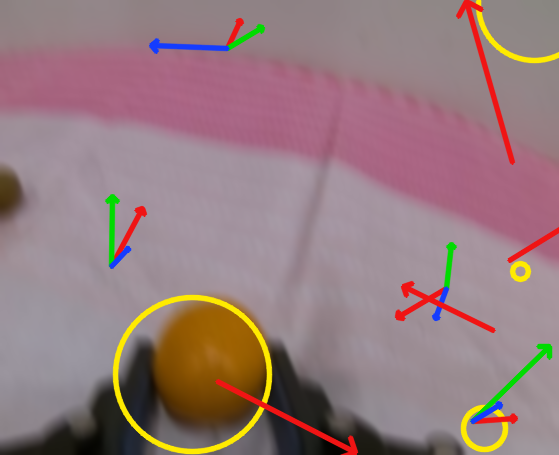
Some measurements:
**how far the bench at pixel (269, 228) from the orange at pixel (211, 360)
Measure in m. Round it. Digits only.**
0.09

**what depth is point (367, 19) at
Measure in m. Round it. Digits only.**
0.28

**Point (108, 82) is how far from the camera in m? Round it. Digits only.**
0.27

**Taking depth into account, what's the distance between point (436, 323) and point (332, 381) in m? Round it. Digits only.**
0.06

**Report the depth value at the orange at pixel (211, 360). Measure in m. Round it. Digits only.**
0.09

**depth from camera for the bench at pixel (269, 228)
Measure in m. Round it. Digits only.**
0.17

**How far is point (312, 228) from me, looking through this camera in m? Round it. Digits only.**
0.17

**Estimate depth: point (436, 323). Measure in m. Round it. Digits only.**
0.15

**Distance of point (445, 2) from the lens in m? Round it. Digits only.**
0.25

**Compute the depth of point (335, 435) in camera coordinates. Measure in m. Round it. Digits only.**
0.07

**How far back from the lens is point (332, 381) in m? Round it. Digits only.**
0.12

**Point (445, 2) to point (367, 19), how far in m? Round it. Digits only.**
0.08

